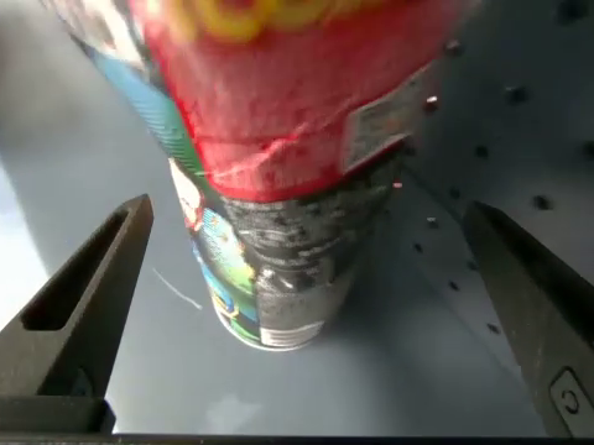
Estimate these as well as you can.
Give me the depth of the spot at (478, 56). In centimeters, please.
11.8
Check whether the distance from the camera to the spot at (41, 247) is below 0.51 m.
Yes
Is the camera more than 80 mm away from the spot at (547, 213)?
Yes
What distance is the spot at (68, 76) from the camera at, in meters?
0.287
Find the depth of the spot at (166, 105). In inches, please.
2.0
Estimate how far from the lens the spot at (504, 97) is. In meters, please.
0.118
